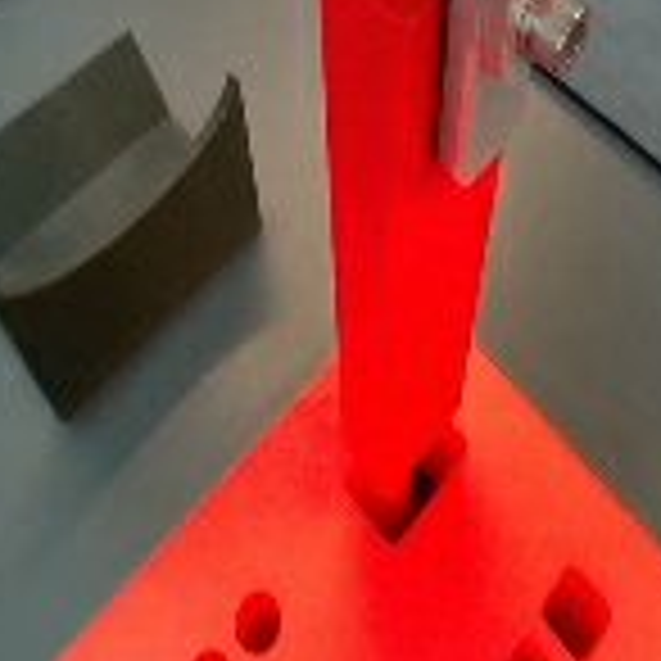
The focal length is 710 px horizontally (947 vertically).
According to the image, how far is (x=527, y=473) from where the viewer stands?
255 mm

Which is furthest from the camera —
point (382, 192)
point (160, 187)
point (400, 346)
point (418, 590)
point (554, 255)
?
point (554, 255)

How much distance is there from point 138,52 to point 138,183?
0.053m

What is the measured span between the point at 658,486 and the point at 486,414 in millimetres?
95

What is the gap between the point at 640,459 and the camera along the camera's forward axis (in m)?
0.307

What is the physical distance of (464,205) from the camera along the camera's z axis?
167 millimetres

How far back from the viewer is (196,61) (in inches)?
16.50

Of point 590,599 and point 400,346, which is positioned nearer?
point 400,346

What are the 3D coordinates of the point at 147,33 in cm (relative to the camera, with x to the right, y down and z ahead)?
(-11.1, -13.6, 43.0)

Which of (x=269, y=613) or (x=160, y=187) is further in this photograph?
(x=160, y=187)

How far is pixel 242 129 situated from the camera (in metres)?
0.321

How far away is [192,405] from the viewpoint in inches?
13.00

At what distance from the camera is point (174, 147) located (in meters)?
0.382

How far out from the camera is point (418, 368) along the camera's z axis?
201 mm

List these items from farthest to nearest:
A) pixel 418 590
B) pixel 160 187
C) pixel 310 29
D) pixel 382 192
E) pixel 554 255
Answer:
pixel 310 29 > pixel 554 255 > pixel 160 187 > pixel 418 590 > pixel 382 192

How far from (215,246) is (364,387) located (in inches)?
6.52

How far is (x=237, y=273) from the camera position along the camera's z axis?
35.8cm

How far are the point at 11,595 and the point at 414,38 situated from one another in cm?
25.9

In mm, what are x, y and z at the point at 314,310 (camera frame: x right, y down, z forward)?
(-7, -8, 347)

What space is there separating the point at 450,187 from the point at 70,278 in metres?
0.185

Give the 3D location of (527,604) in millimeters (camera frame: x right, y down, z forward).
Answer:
(66, 68, 238)

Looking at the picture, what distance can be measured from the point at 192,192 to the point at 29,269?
9.6 cm
